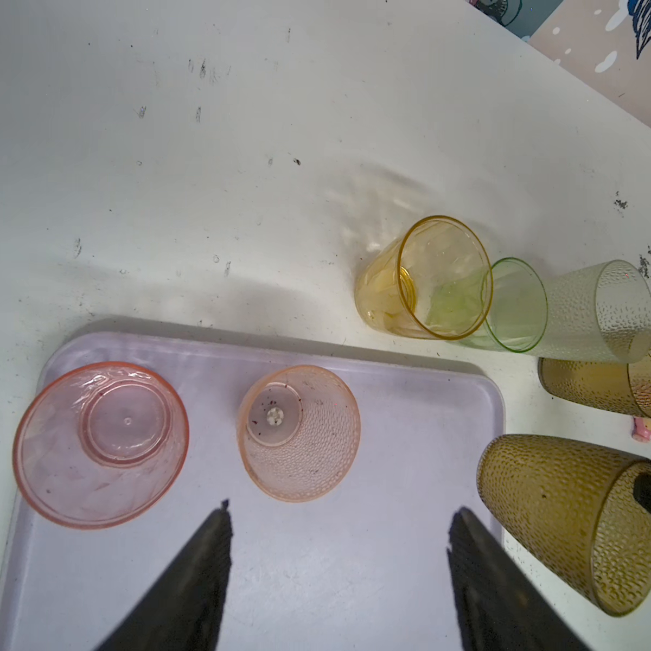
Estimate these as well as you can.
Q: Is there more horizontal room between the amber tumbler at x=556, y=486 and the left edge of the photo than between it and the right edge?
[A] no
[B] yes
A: B
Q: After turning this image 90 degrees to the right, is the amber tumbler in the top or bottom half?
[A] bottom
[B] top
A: A
